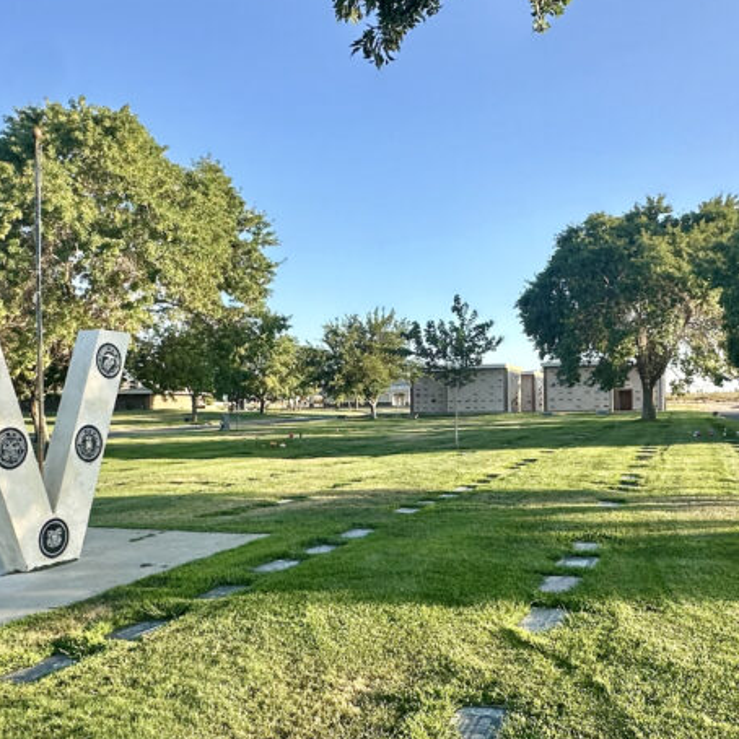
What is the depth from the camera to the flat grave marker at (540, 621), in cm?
421.9
